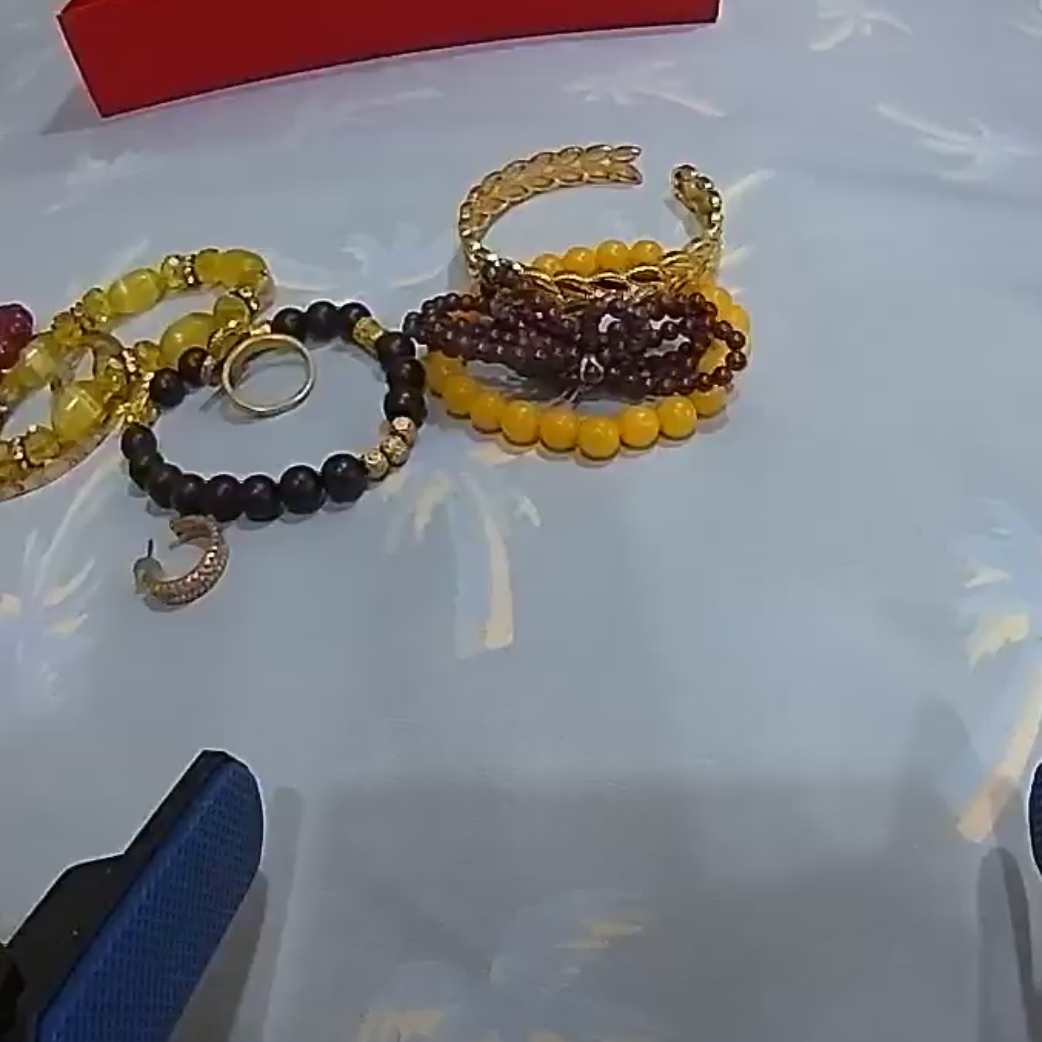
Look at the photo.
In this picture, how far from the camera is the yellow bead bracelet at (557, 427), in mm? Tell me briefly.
Maybe 170 mm.
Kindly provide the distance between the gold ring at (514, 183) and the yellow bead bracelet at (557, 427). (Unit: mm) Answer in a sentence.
It comes to 84 mm.
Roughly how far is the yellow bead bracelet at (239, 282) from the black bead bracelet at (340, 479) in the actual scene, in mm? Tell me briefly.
approx 80 mm
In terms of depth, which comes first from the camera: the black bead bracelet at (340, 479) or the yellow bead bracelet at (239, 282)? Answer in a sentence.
It looks like the black bead bracelet is nearer.
